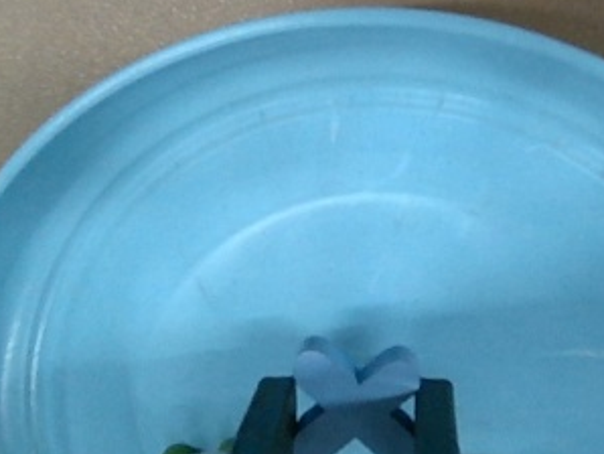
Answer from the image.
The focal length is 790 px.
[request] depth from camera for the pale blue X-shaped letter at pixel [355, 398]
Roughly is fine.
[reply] about 15 cm
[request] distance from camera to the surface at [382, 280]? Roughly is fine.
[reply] about 17 cm
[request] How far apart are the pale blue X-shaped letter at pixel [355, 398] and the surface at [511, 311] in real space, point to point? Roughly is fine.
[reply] about 4 cm
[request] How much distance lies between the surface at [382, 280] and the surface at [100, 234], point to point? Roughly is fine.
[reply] about 6 cm
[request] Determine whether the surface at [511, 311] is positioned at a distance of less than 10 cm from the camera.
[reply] no
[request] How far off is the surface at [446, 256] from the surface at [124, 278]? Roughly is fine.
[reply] about 7 cm
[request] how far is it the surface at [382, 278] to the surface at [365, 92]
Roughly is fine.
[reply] about 4 cm
